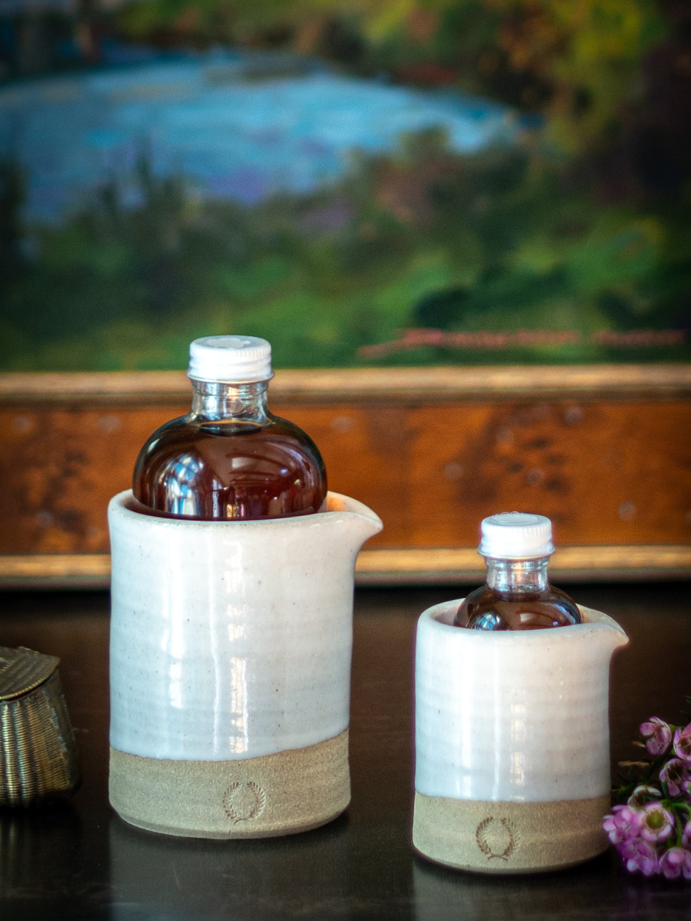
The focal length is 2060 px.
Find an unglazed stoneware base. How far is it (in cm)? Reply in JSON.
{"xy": [233, 792], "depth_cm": 78.6}
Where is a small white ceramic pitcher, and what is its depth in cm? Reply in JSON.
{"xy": [232, 671], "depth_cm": 77.9}
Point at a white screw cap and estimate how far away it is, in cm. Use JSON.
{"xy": [230, 359], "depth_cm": 77.6}
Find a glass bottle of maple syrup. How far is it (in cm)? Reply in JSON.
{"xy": [228, 445], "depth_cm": 78.0}
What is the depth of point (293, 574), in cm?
78.1
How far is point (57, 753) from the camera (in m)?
0.828
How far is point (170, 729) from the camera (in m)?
0.786
